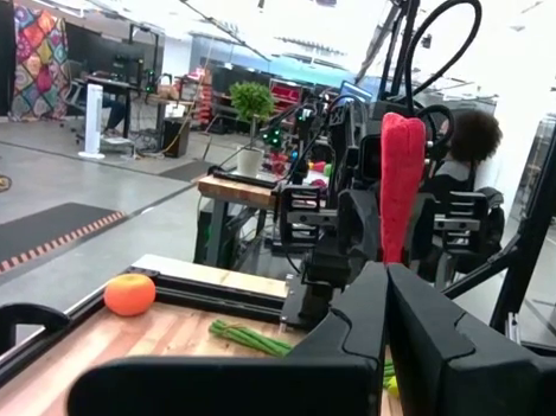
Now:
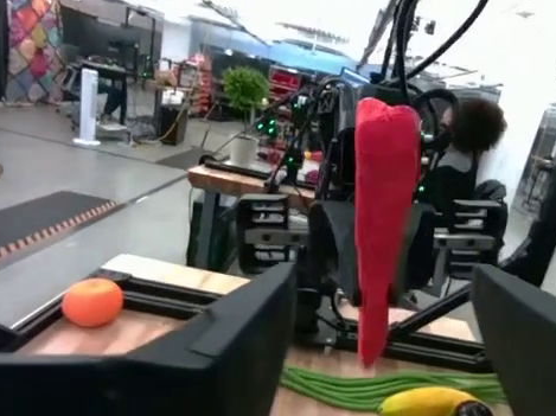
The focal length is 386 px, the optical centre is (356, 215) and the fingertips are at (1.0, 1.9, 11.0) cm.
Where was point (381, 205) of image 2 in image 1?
[399, 188]
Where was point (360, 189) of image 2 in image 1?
[385, 175]
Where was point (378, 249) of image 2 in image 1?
[396, 220]
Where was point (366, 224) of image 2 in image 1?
[388, 200]
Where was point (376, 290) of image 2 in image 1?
[393, 251]
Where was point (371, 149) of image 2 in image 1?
[393, 148]
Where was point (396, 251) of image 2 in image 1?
[407, 225]
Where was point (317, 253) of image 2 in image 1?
[342, 233]
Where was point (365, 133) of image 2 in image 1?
[390, 136]
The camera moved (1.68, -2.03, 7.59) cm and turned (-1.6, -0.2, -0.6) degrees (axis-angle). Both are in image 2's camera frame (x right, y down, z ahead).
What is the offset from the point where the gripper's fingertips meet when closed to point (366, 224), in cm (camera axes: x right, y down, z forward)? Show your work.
Same point in image 1: (388, 200)
Lens distortion: small
Without the rotation = (388, 200) rotated by (1.6, 0.2, 0.6) degrees = (390, 190)
Shift in y = 190 - 224 = -34 px
Pixels from centre = 190 - 215 = -25 px
Depth = (focal length * move down - pixels from centre * move ahead) / shift = (386 * (-2.03) - (-25) * 7.59) / (-34) = (-783.58 - (-189.75)) / (-34) = -593.83 / (-34) = 17.5 cm
Right of the camera = (x - centre x) * depth / focal length = (366 - 356) * 17.5 / 386 = 0.5 cm
Down from the camera = (y - centre y) * depth / focal length = (224 - 215) * 17.5 / 386 = 0.4 cm
Offset = (right, down, depth) - fingertips = (0.5, 0.4, 17.5) - (1.0, 1.9, 11.0) = (-0.5, -1.5, 6.5) cm
Would the fingertips close on that exact spot? no
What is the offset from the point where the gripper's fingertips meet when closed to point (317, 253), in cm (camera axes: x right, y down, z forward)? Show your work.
Same point in image 1: (342, 233)
Lens distortion: small
Without the rotation = (342, 233) rotated by (1.6, 0.2, 0.6) degrees = (343, 222)
Shift in y = 222 - 253 = -31 px
Pixels from centre = 222 - 215 = 7 px
Depth = (focal length * move down - pixels from centre * move ahead) / shift = (386 * (-2.03) - 7 * 7.59) / (-31) = (-783.58 - 53.13) / (-31) = -836.71 / (-31) = 27.0 cm
Right of the camera = (x - centre x) * depth / focal length = (317 - 356) * 27.0 / 386 = -2.7 cm
Down from the camera = (y - centre y) * depth / focal length = (253 - 215) * 27.0 / 386 = 2.7 cm
Offset = (right, down, depth) - fingertips = (-2.7, 2.7, 27.0) - (1.0, 1.9, 11.0) = (-3.7, 0.8, 16.0) cm
Would the fingertips close on that exact spot? no
